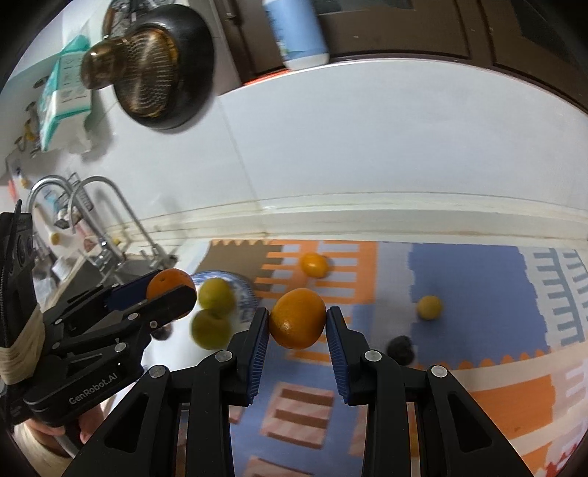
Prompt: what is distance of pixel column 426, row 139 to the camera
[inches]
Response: Roughly 9 inches.

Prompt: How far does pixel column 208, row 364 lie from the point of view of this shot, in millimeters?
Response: About 73 millimeters.

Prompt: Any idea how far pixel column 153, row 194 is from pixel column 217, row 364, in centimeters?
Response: That's roughly 49 centimeters.

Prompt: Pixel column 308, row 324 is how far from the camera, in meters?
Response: 0.11 meters or so.

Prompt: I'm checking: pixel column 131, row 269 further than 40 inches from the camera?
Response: no

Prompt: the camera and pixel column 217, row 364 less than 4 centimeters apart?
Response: no

